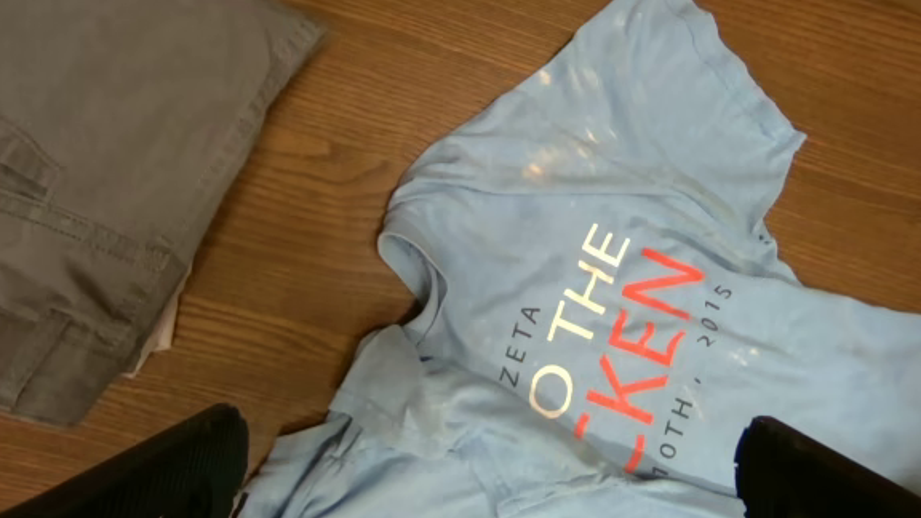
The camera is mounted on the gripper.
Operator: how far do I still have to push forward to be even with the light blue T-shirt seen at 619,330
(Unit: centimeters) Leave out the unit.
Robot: 25.1
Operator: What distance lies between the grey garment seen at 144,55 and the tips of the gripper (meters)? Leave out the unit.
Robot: 0.282
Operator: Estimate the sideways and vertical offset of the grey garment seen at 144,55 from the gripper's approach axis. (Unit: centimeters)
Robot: 18.1 to the left / 4.6 up
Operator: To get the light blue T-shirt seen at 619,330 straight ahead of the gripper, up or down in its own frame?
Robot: down
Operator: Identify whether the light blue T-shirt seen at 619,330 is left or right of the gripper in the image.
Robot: right
